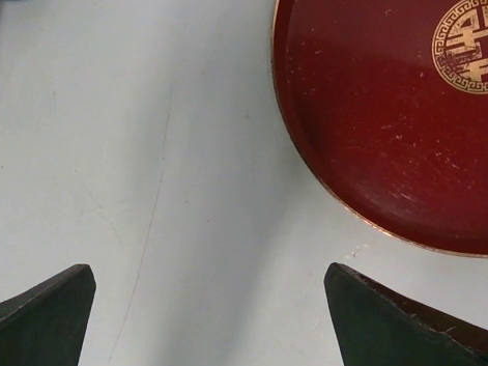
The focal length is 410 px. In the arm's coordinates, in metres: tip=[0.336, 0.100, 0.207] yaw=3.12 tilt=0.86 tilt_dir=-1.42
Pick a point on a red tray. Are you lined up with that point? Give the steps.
Red tray: at (406, 76)
Spot straight below the gripper: (258, 236)
Gap right in the image ≈ 0.112 m
Gap up in the image ≈ 0.120 m
Image right, in the arm's axes = (cos(yaw), sin(yaw)) = (cos(3.12), sin(3.12)) = (-1.000, 0.022)
Image up, in the arm's axes = (-sin(yaw), cos(yaw)) = (-0.022, -1.000)
Move = gap right · image right + gap up · image up = 0.112 · (-1.000, 0.022) + 0.120 · (-0.022, -1.000) = (-0.115, -0.118) m
New position = tip + move = (0.336, 0.100) + (-0.115, -0.118) = (0.221, -0.018) m
Length of the move = √((-0.115)² + (-0.118)²) = 0.165 m
Lined up (within 0.02 m)? 0.165 ≥ 0.02, so no
